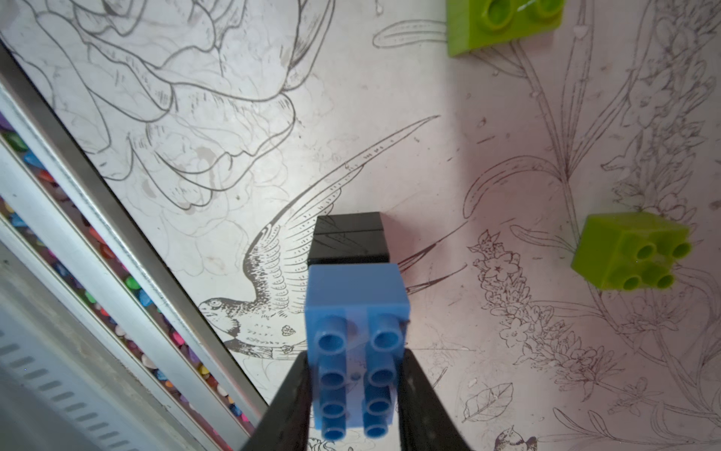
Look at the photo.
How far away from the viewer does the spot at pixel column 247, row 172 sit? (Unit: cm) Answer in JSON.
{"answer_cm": 12.1}
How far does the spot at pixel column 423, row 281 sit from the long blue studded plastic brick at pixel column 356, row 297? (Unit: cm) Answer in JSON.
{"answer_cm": 8.1}
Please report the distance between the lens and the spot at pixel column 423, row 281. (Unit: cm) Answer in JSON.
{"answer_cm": 14.7}
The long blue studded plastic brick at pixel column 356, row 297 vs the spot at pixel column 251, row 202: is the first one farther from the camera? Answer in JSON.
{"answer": false}
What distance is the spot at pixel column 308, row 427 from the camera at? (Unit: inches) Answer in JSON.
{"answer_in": 3.3}
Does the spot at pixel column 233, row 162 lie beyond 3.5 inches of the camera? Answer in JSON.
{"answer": true}
